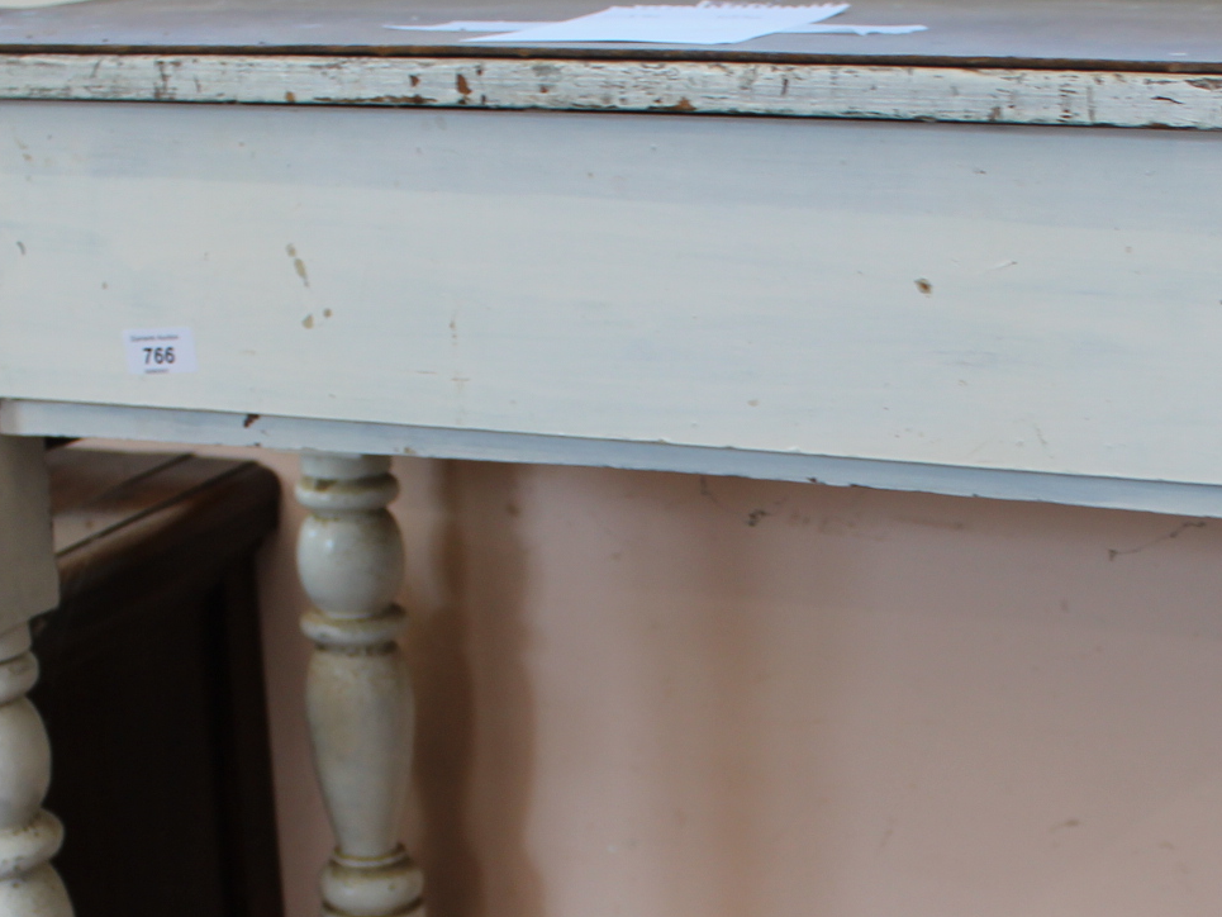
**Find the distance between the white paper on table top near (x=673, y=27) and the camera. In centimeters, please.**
164.5 cm.

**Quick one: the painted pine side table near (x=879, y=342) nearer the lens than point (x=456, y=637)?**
Yes.

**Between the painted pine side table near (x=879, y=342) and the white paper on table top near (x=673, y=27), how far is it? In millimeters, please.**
236 mm.

